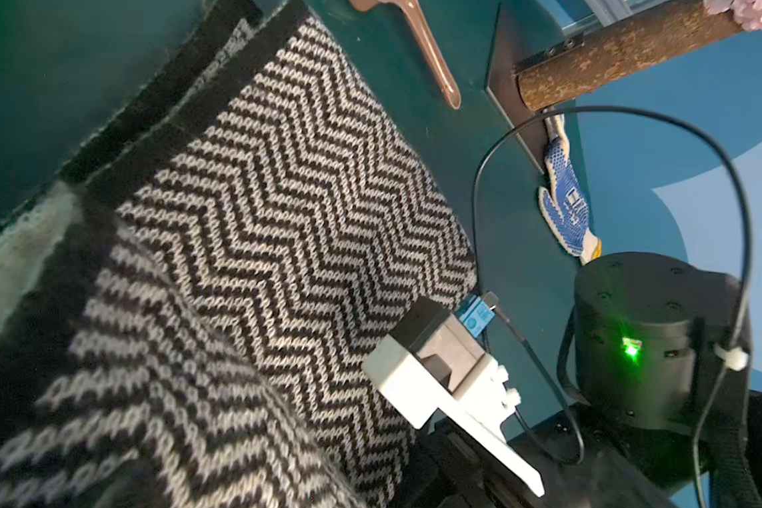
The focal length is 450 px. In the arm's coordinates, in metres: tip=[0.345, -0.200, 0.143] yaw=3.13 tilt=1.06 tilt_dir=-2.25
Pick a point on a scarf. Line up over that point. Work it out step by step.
Scarf: at (278, 191)
Going straight down, the gripper lands at: (210, 412)
Offset right in the image: about 0.049 m
Offset up in the image: about 0.086 m
Image right, in the arm's axes = (cos(yaw), sin(yaw)) = (cos(3.13), sin(3.13)) = (-1.000, 0.012)
Image up, in the arm's axes = (-sin(yaw), cos(yaw)) = (-0.012, -1.000)
Move = offset right * image right + offset up * image up = 0.049 * (-1.000, 0.012) + 0.086 * (-0.012, -1.000) = (-0.050, -0.085) m
Target = tip + move = (0.345, -0.200) + (-0.050, -0.085) = (0.295, -0.285) m
Length of the move = sqrt((-0.050)^2 + (-0.085)^2) = 0.099 m
Lined up before the move (within 0.02 m)? 0.099 >= 0.02, so no
